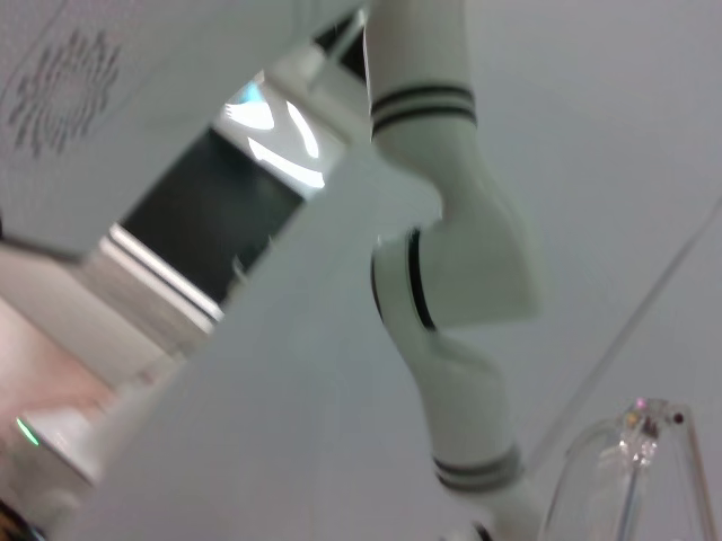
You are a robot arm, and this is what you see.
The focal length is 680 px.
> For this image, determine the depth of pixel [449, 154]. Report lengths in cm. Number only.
38.6
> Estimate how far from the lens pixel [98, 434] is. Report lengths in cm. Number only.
220.5
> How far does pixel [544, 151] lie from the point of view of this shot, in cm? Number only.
80.8
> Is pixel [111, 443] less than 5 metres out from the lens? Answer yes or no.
yes
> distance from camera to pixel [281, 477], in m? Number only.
0.777
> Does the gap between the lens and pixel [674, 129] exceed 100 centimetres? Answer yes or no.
no
